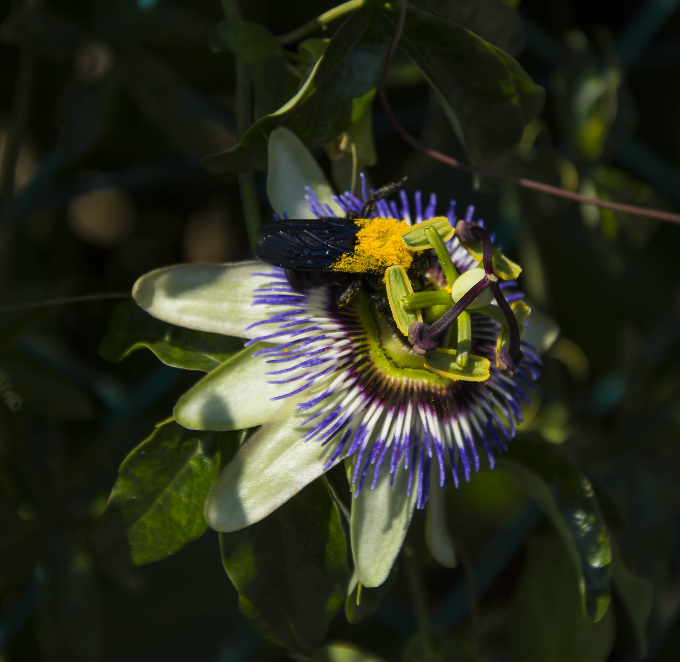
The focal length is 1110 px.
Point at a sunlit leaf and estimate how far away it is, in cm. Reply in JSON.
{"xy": [320, 95], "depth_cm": 16.4}
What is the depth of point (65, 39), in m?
0.209
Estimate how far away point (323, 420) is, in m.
0.166
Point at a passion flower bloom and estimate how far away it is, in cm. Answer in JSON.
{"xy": [348, 387], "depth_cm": 17.1}
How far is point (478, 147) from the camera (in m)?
0.180
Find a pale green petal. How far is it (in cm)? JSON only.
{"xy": [206, 296], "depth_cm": 16.6}
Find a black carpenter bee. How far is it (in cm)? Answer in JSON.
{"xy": [340, 249], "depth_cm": 16.2}
